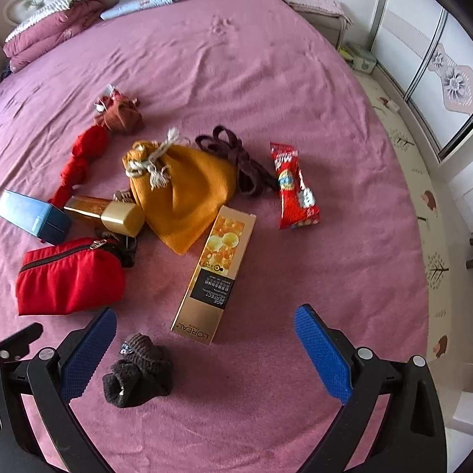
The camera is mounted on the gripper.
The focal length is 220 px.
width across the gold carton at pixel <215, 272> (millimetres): 35
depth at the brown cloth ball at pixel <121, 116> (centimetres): 26.7
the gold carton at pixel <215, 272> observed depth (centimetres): 18.8
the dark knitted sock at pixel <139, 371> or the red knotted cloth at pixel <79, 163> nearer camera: dark knitted sock
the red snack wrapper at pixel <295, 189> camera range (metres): 0.221
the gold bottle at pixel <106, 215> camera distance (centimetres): 21.3
